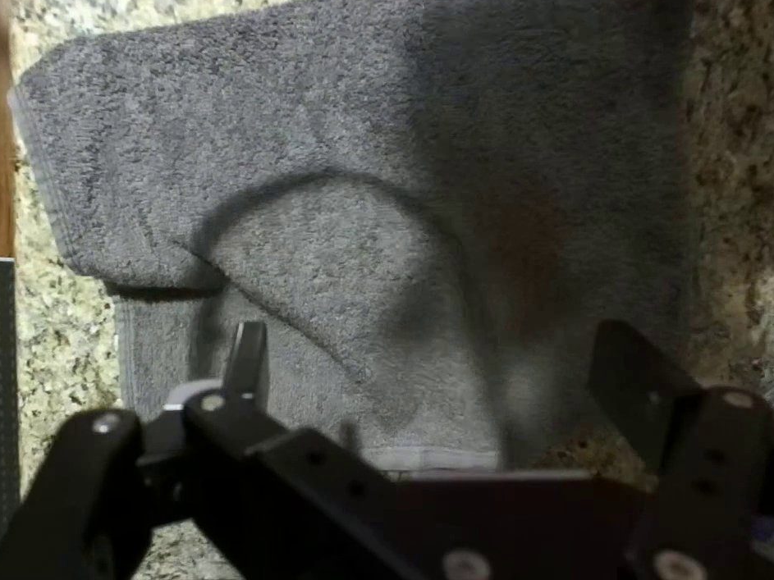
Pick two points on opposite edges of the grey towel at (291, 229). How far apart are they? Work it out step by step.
Real size ≈ 38.8 cm
Endpoints: (54, 229), (683, 229)
Apparent size = 683 − 54 = 629 px
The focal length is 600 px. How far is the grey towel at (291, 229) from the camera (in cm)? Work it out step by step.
Depth = focal length × real size / apparent size = 600 × 38.8 / 629 = 37.0 cm
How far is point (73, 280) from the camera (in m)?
0.375
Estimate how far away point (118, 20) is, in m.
0.347
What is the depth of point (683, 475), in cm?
8.8
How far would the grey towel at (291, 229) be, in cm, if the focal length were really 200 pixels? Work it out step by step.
Depth = focal length × real size / apparent size = 200 × 38.8 / 629 = 12.3 cm
